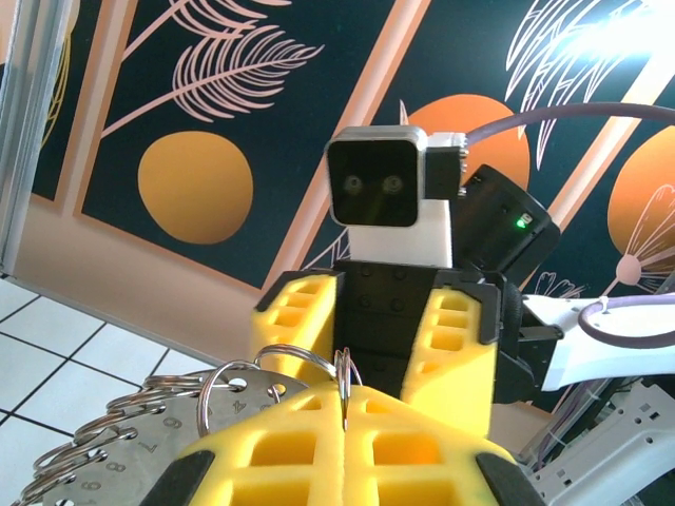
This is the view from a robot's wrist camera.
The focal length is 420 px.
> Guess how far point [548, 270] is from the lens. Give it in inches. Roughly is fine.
I'd say 27 inches.
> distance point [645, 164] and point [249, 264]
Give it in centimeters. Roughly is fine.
Best guess: 63 centimeters.
